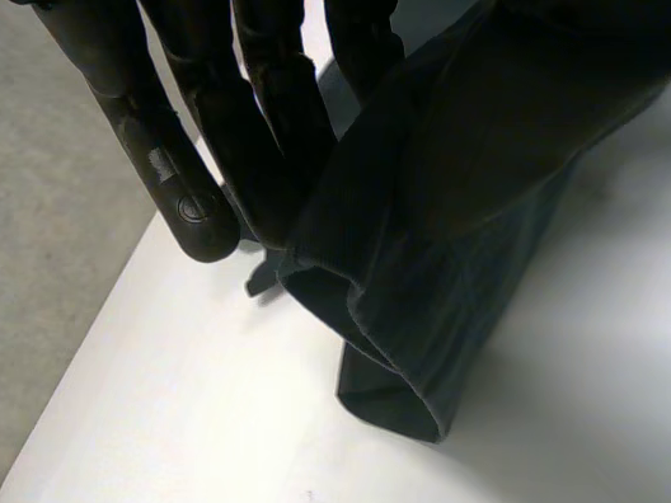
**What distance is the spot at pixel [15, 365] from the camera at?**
Approximately 27.3 inches.

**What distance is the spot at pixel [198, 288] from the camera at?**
Approximately 23.8 inches.

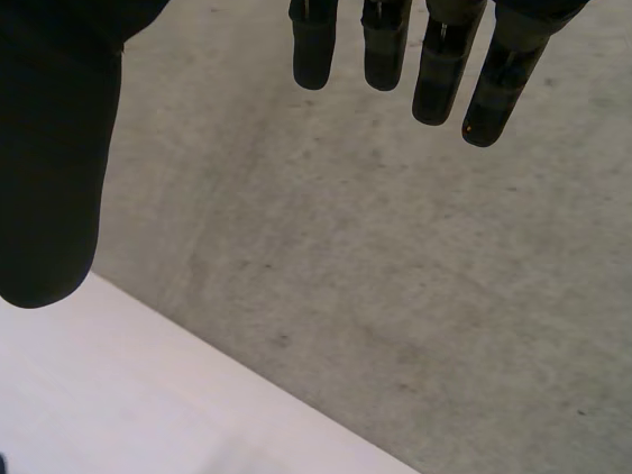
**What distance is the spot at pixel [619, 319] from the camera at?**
Approximately 25.0 inches.

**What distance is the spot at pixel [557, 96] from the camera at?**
Approximately 24.8 inches.

